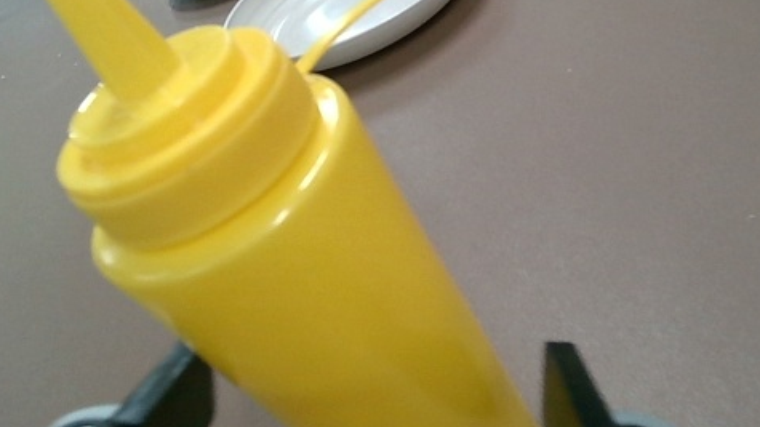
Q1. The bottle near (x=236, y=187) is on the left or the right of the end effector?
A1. Left

